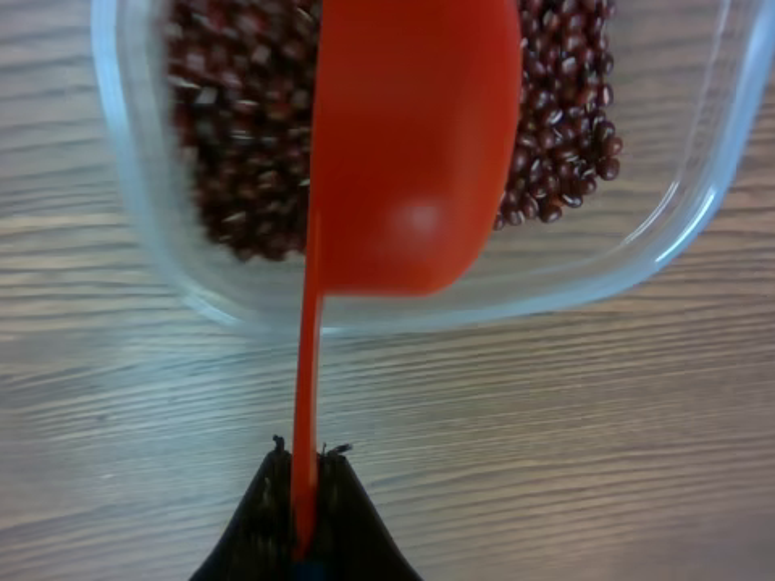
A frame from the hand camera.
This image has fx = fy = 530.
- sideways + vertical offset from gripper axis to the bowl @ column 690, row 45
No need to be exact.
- Move 14 centimeters to the right and 7 centimeters up.
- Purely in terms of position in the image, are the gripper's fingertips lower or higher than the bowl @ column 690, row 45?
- The gripper's fingertips are lower in the image.
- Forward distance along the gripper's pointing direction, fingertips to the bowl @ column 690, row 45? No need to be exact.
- 14 centimeters along the approach axis.
